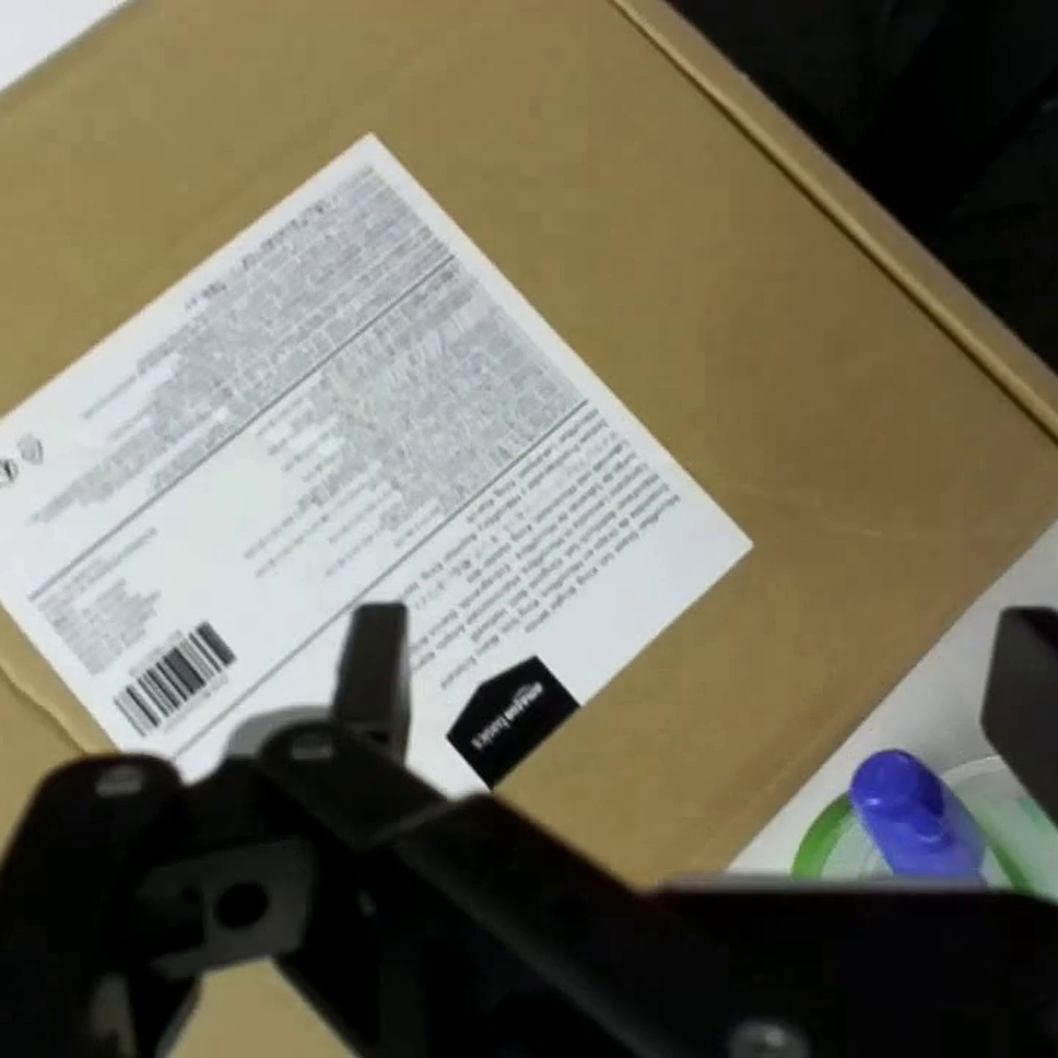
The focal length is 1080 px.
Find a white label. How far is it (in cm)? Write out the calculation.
Location: (334, 438)
Edges: (97, 717), (562, 341)
Span in the image = √((562 − 97)² + (717 − 341)²) = 598 px
Physical span ≈ 13.7 cm
Distance from the camera = focal length × physical span / span in the image = 1080 × 13.7 / 598 = 24.7 cm
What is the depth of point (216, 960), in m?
0.114
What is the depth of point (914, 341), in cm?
26.2
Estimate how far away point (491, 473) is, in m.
0.253
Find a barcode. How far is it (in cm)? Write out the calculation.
Location: (182, 673)
Edges: (126, 719), (223, 641)
Span in the image = √((223 − 126)² + (719 − 641)²) = 124 px
Physical span ≈ 2.7 cm
Distance from the camera = focal length × physical span / span in the image = 1080 × 2.7 / 124 = 23.5 cm
